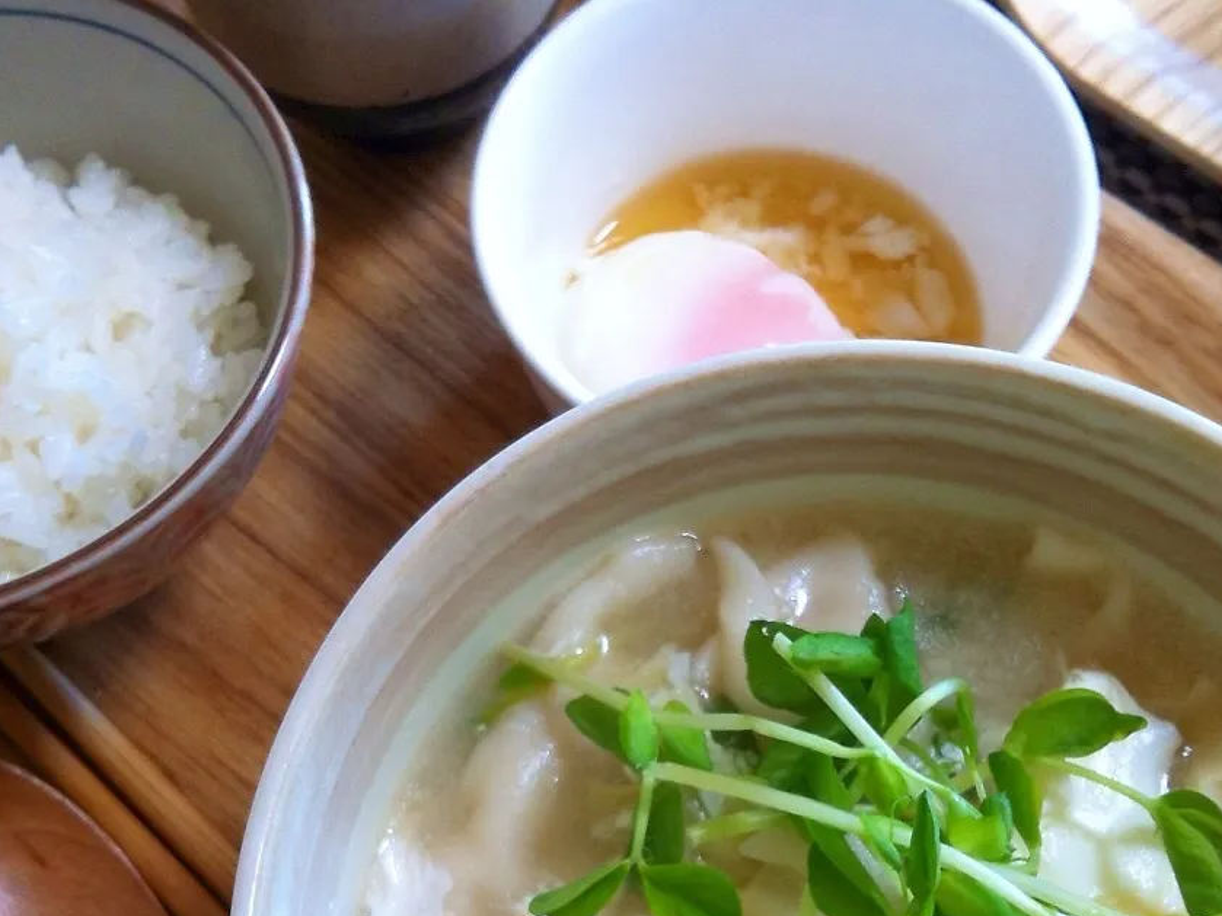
depth check: the wooden chopstick at pixel (127, 769) vs the green garnish leaf at pixel (841, 851), which is farther Answer: the wooden chopstick
Check whether the distance from the camera to the spot at (1029, 207) exceeds 9 inches. Answer: yep
Between the wooden chopstick at pixel (127, 769) and the green garnish leaf at pixel (841, 851), how far is it? Measure in inches. Answer: 5.0 inches
camera to the spot at (192, 334) distance pls
Measure in inches. Answer: 14.3 inches
Give the depth of the spot at (8, 749) relative to the camera. Measure in inches. Answer: 13.4 inches
Estimate the camera's range to the spot at (886, 300). Measure in inches. Answer: 15.1 inches
For the log: distance between the spot at (192, 334) and the spot at (886, 300)? Measure in inches. Answer: 4.7 inches
